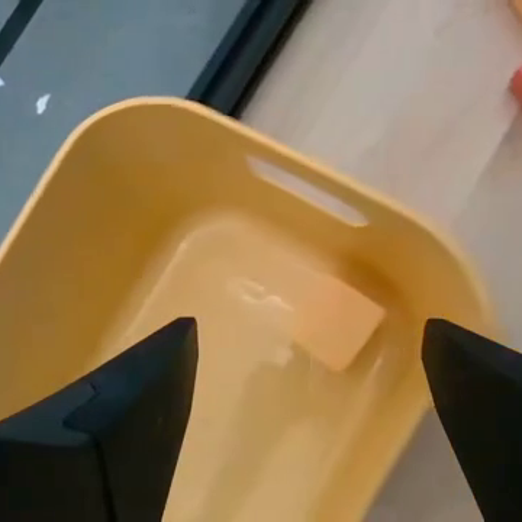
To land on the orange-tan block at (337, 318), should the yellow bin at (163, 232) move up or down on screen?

down

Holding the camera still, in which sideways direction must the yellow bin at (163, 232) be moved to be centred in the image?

right

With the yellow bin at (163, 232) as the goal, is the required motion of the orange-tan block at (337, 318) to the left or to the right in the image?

left

